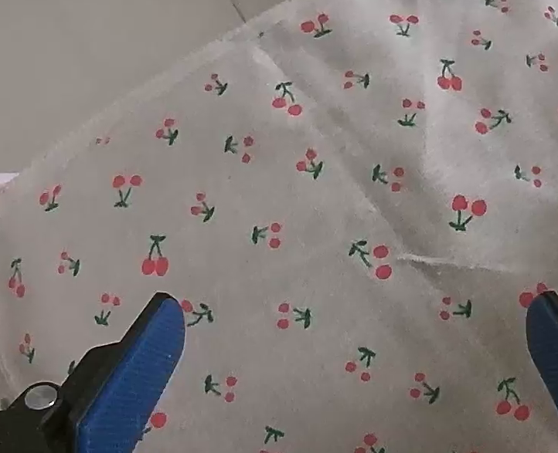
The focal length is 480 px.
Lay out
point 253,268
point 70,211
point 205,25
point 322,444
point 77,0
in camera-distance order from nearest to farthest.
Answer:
point 322,444 → point 253,268 → point 70,211 → point 205,25 → point 77,0

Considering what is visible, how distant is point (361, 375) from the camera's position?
0.170m

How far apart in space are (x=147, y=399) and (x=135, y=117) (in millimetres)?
154

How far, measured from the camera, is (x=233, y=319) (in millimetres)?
183

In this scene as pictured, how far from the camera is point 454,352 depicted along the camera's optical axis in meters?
0.166

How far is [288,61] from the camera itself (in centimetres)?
21.2

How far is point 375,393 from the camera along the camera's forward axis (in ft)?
0.547

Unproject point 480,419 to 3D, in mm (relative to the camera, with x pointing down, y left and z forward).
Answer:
(74, -72, 157)

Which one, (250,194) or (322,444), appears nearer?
(322,444)

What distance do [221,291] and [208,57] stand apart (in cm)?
11.3

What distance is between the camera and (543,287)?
0.545 feet

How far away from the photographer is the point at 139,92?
22.3cm

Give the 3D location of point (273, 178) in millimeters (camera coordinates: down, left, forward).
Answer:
(-20, 2, 197)

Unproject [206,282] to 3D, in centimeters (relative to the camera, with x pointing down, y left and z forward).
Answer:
(2.2, 2.9, 18.9)

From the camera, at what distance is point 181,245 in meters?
0.195

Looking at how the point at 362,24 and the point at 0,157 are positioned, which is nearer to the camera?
the point at 362,24

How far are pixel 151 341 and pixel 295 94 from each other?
137 millimetres

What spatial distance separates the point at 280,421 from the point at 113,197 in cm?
11.9

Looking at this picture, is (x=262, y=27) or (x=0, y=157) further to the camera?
(x=0, y=157)

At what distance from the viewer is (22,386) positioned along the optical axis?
18.8cm

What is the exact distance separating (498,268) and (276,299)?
0.087 metres

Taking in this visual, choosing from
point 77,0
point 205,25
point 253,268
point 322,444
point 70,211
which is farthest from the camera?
point 77,0

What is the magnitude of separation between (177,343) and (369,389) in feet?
0.272
